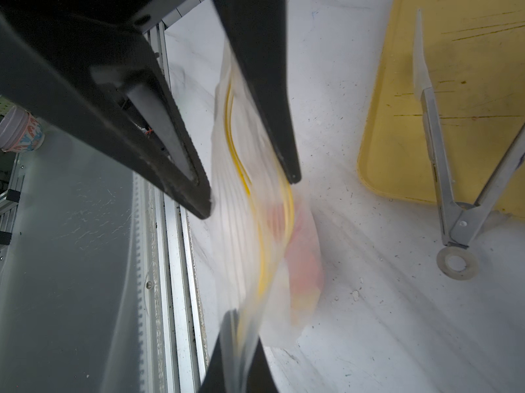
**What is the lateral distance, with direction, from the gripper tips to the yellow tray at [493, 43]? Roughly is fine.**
0.27 m to the right

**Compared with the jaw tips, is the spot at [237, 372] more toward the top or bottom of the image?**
bottom

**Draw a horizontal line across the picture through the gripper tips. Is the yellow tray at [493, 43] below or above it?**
above

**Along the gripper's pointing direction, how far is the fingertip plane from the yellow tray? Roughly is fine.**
0.22 m

